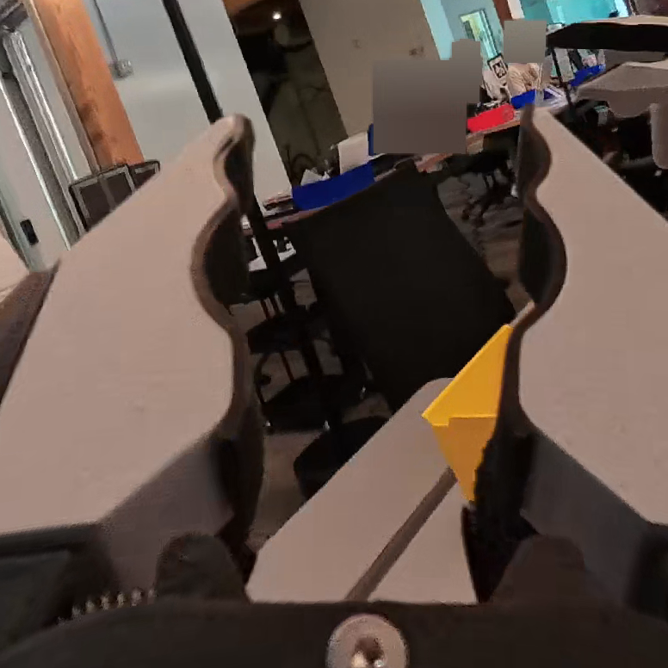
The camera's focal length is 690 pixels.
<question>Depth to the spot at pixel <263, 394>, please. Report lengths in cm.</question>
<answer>352.4 centimetres</answer>
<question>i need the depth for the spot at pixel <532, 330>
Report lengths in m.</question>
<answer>0.084 metres</answer>
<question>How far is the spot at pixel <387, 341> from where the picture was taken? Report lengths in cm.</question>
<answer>122.4 centimetres</answer>
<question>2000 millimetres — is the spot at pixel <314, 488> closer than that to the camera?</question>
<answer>nope</answer>
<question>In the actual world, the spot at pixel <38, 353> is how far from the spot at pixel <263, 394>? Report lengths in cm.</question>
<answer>345.7 centimetres</answer>
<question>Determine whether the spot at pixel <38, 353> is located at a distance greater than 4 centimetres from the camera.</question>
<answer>yep</answer>
